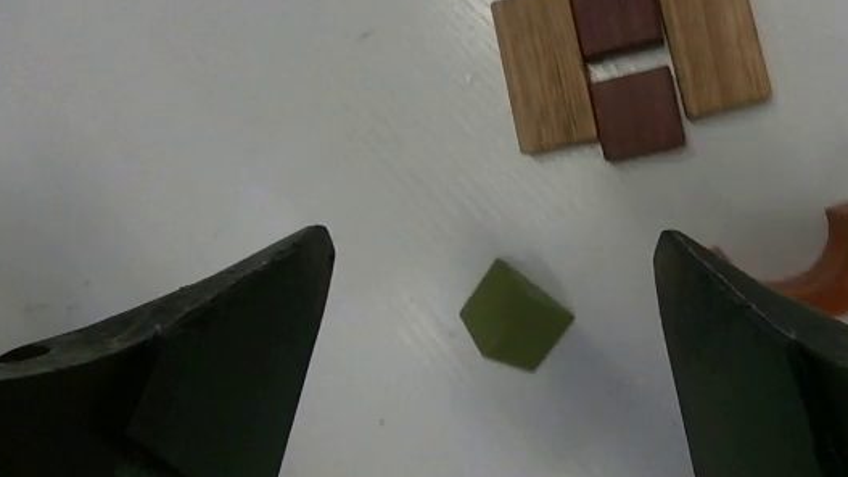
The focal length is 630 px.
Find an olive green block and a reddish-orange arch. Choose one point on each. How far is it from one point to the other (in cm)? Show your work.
Olive green block: pixel (515, 316), depth ≈ 23.8 cm
Reddish-orange arch: pixel (840, 265), depth ≈ 20.6 cm
Difference in the image plane ≈ 11.0 cm
Depth difference = 23.8 - 20.6 = 3.2 cm
Straight-line distance = √(difference in the image plane² + depth difference²) = √(11.0² + 3.2²) = 11.5 cm
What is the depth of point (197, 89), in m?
0.282
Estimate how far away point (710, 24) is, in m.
0.223
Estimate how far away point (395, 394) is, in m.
0.264
